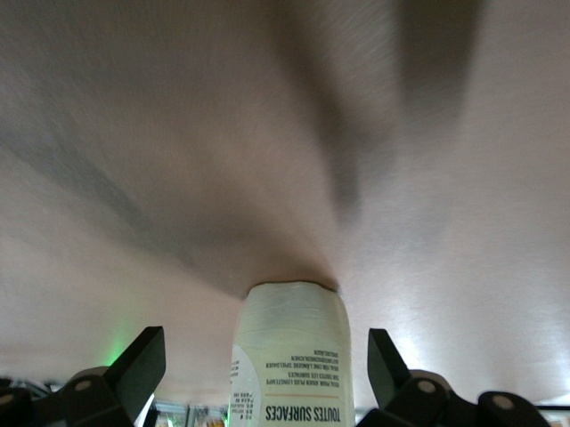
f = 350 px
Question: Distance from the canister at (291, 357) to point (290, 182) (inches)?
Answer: 4.3

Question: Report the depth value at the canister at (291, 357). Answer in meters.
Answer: 0.190

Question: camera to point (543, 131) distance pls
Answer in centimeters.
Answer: 10.5

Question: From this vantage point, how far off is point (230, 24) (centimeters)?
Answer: 8.0

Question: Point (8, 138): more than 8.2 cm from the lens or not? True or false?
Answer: True

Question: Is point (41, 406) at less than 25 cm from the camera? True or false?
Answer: True

